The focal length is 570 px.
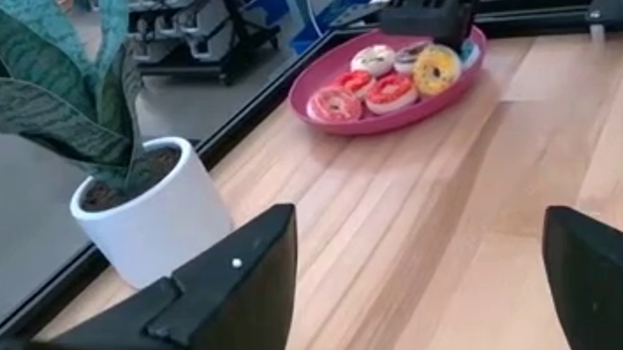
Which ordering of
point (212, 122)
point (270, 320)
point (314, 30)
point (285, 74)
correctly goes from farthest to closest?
point (314, 30) → point (212, 122) → point (285, 74) → point (270, 320)

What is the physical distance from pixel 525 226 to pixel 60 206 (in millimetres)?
2778

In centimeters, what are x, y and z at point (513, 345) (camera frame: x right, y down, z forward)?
(10.3, 8.7, 28.7)

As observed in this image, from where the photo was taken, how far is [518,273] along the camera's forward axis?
32.1 centimetres

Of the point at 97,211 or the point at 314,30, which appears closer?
the point at 97,211

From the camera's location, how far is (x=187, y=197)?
0.427m

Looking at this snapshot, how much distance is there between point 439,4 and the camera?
41.4 cm

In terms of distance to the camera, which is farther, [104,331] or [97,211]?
[97,211]

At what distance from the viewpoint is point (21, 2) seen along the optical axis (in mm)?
392

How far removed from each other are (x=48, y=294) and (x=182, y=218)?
13.1 cm

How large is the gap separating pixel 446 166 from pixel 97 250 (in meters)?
0.291

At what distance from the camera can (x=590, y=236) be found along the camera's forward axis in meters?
0.086

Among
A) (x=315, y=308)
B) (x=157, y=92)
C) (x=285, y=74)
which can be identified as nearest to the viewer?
(x=315, y=308)

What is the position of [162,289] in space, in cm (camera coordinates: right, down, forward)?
(-1.9, 1.5, 7.6)

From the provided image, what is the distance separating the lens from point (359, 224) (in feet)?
1.353

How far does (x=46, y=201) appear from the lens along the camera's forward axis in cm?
289.5

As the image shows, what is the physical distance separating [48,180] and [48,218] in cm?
44.9

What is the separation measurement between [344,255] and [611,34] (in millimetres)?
323

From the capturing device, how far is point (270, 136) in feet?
1.888

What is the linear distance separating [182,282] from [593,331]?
6.1 centimetres

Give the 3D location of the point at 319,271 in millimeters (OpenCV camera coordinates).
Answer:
(7, 64, 389)

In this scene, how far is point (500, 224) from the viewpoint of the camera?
0.357 metres

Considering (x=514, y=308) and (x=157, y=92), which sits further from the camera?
(x=157, y=92)
